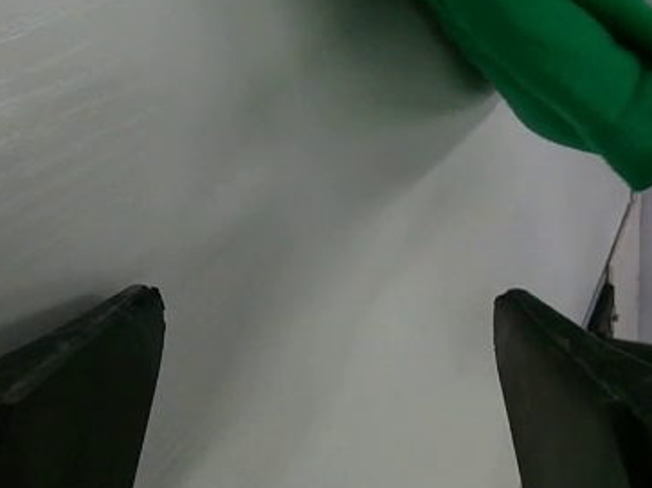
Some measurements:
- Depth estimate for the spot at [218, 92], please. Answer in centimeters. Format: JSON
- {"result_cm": 16.7}
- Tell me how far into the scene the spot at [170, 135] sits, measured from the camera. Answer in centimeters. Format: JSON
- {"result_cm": 15.5}
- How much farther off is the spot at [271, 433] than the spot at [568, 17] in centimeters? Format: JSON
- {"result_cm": 3.9}
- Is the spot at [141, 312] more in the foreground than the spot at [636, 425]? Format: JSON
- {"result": false}
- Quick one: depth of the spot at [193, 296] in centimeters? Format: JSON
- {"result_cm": 16.9}
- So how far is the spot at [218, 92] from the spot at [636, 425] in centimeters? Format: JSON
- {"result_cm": 12.2}
